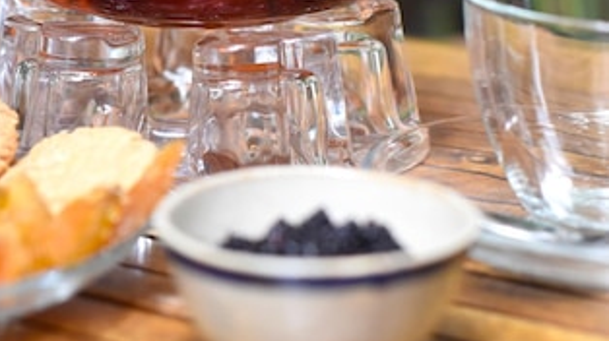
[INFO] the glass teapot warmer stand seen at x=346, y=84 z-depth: 93.0 cm
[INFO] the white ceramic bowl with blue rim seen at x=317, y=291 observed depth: 70.3 cm
